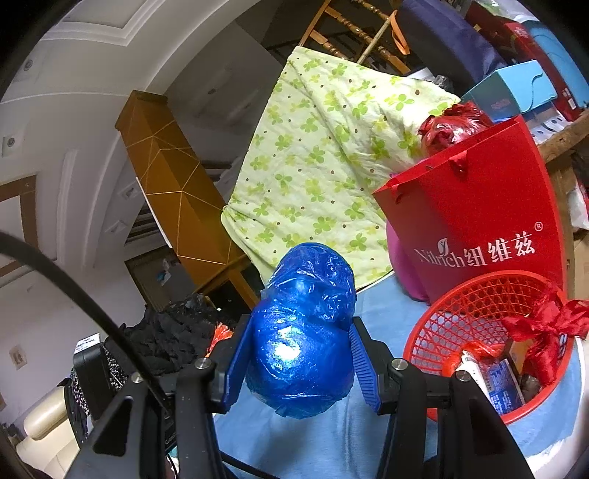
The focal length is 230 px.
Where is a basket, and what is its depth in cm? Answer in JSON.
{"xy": [469, 311], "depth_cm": 28.3}
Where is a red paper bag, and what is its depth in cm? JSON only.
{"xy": [473, 210], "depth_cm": 23.1}
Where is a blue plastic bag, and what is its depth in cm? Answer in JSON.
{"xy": [299, 370], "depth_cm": 9.3}
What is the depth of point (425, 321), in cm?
28.5
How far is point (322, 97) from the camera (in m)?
0.91
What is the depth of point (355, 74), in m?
0.74
